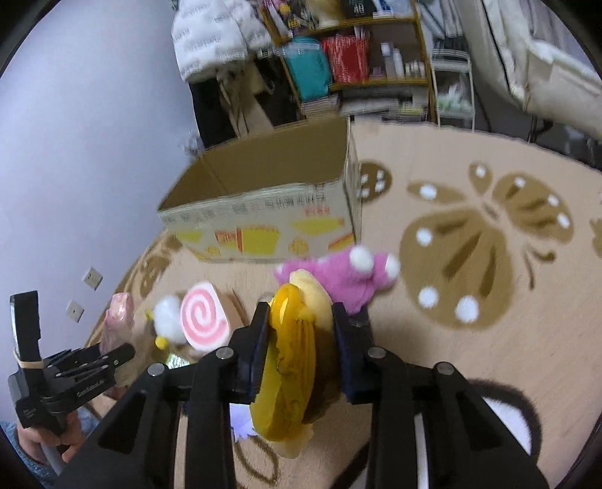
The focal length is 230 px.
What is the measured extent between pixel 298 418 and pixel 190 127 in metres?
1.464

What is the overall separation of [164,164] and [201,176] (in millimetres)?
995

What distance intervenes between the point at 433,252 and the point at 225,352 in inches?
9.53

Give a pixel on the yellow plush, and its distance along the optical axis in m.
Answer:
(294, 361), 0.080 m

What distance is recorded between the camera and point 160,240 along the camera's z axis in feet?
1.471

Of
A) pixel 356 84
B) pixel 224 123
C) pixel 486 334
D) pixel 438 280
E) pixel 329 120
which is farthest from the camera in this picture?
pixel 224 123

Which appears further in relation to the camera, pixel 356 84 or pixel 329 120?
pixel 356 84

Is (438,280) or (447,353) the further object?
(438,280)

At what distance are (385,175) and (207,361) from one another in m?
0.352

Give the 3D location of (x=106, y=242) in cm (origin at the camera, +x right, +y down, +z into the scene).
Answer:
(-97.0, -3.5, 86.0)

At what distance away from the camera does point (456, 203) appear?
0.261 m

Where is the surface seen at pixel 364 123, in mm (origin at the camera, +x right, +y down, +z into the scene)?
(161, -315, 504)

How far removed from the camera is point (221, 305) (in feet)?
0.707

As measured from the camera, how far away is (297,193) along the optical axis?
7.56 inches

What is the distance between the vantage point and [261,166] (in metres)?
0.347

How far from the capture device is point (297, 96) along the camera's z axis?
1.009m

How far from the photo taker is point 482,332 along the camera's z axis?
160 mm

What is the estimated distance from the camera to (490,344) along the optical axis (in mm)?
149
